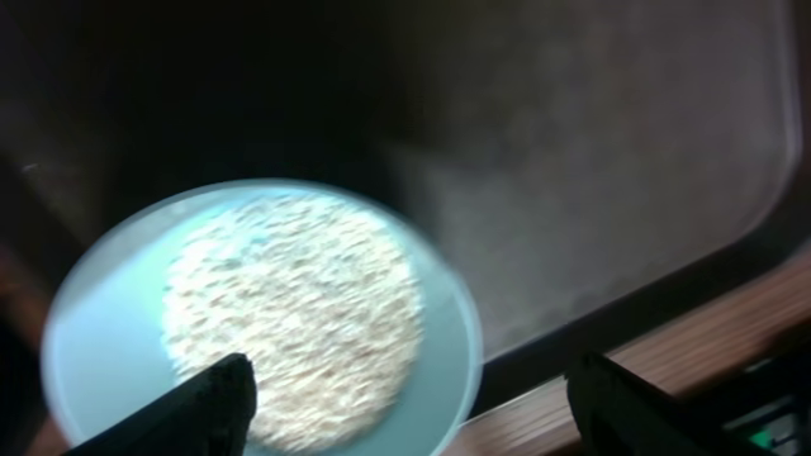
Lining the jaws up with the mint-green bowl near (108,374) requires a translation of 89 millimeters to the left and 20 millimeters down.
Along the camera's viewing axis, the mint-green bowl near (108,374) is 121 millimeters out.
